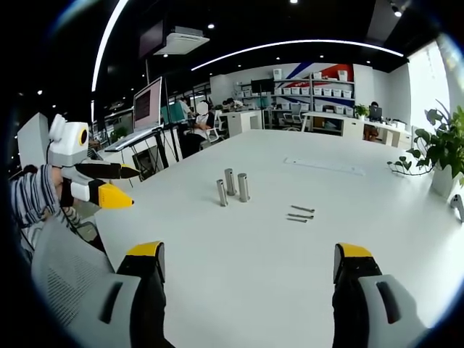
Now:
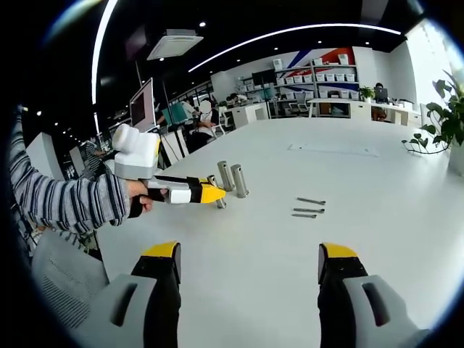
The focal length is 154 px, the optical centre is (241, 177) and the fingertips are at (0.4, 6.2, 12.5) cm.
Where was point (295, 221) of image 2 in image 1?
[289, 224]
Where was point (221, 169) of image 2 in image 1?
[227, 175]
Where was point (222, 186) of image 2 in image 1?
[226, 190]
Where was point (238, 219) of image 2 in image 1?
[241, 219]
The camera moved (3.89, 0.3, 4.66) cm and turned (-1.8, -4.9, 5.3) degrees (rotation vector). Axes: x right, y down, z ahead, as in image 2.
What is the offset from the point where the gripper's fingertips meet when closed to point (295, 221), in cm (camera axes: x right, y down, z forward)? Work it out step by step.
Match in image 1: (289, 224)
Lens distortion: too large to triangulate
Depth by eye ≈ 21.6 cm
Right of the camera ≈ 8.1 cm
Down from the camera ≈ 6.7 cm
From the fingertips = (right, down, depth) − fingertips = (8.1, 6.7, 21.6) − (0.4, 6.2, 12.5) = (7.7, 0.5, 9.1) cm
Is that point where the fingertips would close? no
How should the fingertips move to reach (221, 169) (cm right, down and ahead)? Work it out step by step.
Match in image 1: (227, 175)
Lens distortion: small
Corrected for the turn = (227, 175) rotated by (1.8, 4.9, -5.3) degrees = (240, 171)
Disparity in x = 240 − 221 = 19 px
Pixels from centre = 240 − 241 = -1 px
Depth = (focal length × move right − pixels from centre × move ahead) ÷ disparity = (154 × 3.89 − (-1) × 4.66) ÷ 19 = (599.06 − (-4.66)) ÷ 19 = 603.72 ÷ 19 = 31.8 cm
Right of the camera = (x − centre x) × depth ÷ focal length = (221 − 241) × 31.8 ÷ 154 = -4.1 cm
Down from the camera = (y − centre y) × depth ÷ focal length = (169 − 177) × 31.8 ÷ 154 = -1.7 cm
From the fingertips = (right, down, depth) − fingertips = (-4.1, -1.7, 31.8) − (0.4, 6.2, 12.5) = (-4.5, -7.9, 19.3) cm
Is that point where the fingertips would close? no
